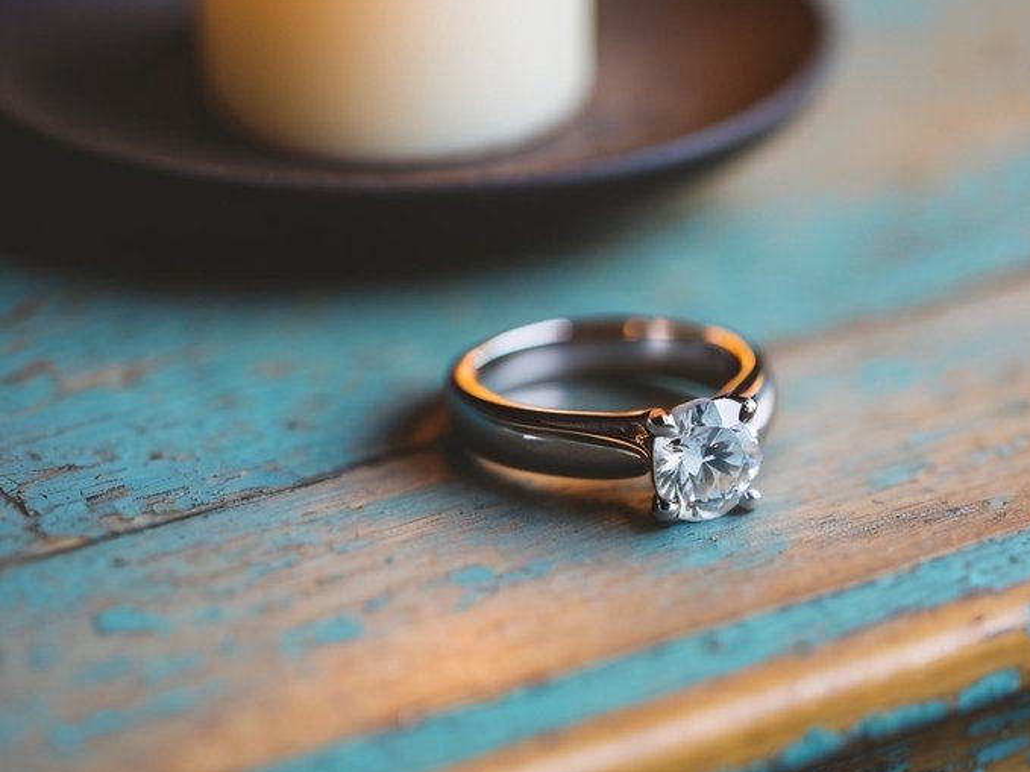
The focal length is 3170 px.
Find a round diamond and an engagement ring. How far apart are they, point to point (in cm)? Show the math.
Round diamond: pixel (704, 460), depth ~ 20.5 cm
Engagement ring: pixel (621, 440), depth ~ 20.4 cm
Difference in the image plane ~ 0.6 cm
Depth difference = 20.5 - 20.4 = 0.1 cm
Straight-line distance = sqrt(difference in the image plane**2 + depth difference**2) = sqrt(0.6**2 + 0.1**2) = 0.6 cm
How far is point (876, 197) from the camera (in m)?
0.255
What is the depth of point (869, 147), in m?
0.264
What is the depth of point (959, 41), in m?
0.284
